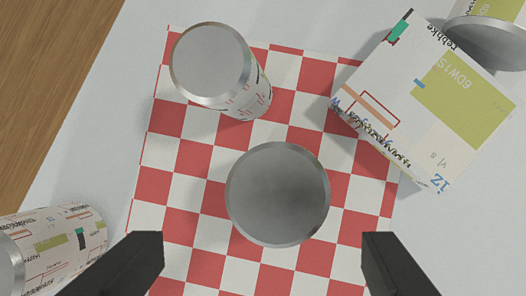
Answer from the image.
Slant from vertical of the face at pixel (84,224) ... 0°
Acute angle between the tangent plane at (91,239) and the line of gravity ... 0°
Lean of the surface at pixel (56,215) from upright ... 0°
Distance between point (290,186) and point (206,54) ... 0.10 m
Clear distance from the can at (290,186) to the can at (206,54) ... 0.03 m
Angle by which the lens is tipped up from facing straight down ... 8°
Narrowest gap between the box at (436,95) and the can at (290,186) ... 0.05 m
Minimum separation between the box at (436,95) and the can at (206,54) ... 0.06 m
